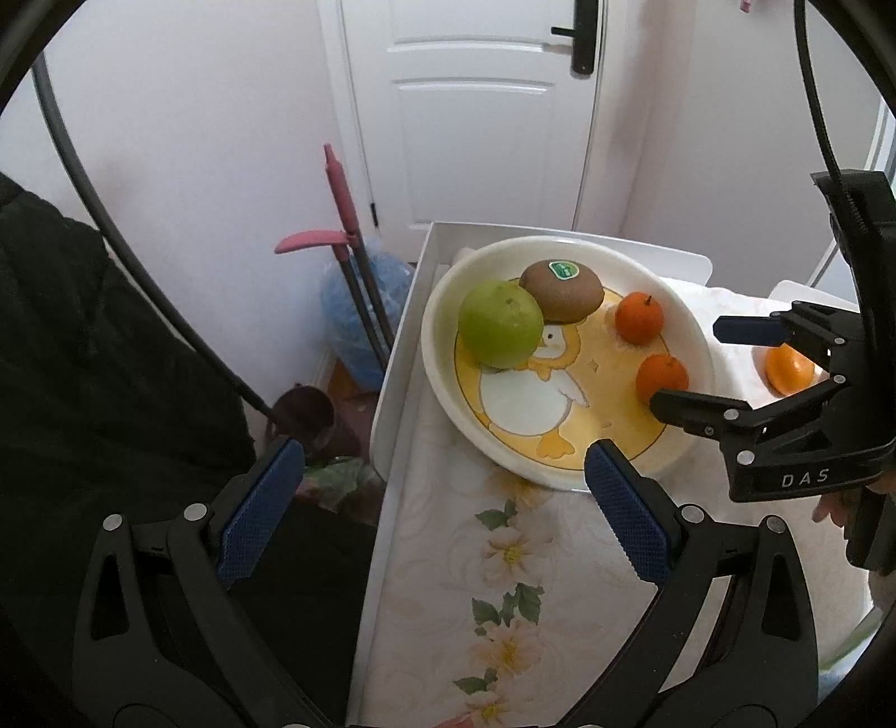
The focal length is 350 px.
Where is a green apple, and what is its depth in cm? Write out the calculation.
Location: (500, 323)
Edges: (499, 280), (501, 370)
Span in pixels = √((501 − 499)² + (370 − 280)²) = 90 px
Real span ≈ 5.3 cm
Depth = focal length × real span ÷ span in pixels = 350 × 5.3 ÷ 90 = 20.6 cm
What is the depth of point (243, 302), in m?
0.655
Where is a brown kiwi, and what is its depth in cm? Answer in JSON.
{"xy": [561, 292], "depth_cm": 21.8}
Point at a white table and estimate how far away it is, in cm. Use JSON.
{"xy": [437, 560], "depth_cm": 15.3}
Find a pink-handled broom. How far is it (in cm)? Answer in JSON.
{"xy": [350, 236], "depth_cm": 40.6}
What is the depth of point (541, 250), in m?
0.261
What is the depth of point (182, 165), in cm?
40.0
